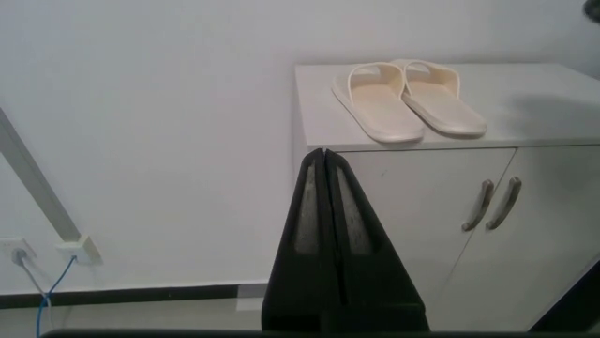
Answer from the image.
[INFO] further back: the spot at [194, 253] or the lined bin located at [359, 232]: Not visible.
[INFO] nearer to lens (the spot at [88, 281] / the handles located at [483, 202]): The handles located at [483, 202].
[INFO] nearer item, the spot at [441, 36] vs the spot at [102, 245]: The spot at [441, 36].
